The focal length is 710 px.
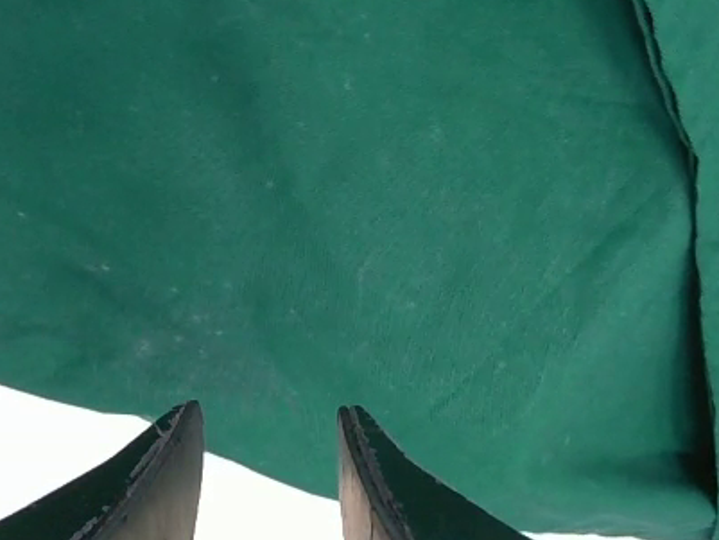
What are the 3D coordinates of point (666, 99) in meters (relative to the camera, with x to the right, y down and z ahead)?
(0.086, -0.047, 0.211)

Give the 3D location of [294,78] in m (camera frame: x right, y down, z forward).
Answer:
(-0.019, -0.056, 0.213)

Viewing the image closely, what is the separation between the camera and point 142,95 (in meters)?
0.202

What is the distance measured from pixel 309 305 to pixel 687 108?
0.126m

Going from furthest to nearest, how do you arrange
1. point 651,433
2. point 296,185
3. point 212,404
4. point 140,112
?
point 651,433
point 212,404
point 296,185
point 140,112

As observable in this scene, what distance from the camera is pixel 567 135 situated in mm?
231

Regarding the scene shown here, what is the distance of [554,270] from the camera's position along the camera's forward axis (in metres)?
0.240

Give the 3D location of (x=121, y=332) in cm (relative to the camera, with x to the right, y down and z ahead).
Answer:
(-7.9, 2.1, 22.8)

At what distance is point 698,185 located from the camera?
0.735 feet

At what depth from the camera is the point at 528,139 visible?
0.756ft

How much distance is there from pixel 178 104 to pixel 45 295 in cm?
7.4

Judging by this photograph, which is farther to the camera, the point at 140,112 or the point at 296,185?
the point at 296,185

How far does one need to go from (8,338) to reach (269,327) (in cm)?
8.6

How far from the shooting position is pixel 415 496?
0.092m

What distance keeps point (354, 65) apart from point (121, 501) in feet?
0.525

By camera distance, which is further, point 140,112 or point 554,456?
point 554,456

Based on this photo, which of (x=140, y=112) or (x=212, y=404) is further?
(x=212, y=404)

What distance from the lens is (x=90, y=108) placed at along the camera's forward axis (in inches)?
7.82

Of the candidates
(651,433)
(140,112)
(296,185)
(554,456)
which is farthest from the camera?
(651,433)

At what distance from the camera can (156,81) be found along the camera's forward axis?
7.96 inches

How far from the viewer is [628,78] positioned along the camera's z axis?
22.6 cm

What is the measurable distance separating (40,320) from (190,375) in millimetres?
53

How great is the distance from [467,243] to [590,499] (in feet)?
0.481
